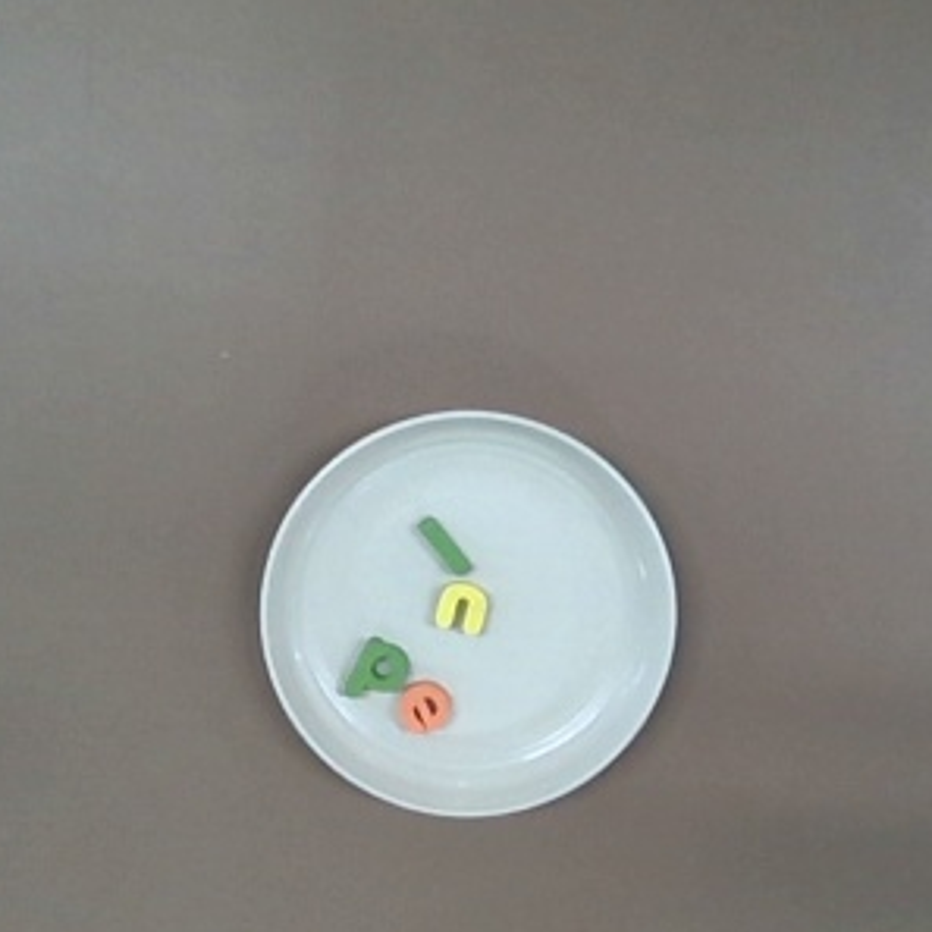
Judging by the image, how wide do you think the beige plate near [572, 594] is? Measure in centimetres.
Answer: Best guess: 20.2 centimetres.
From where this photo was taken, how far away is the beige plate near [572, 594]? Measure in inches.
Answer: 23.7 inches or so.
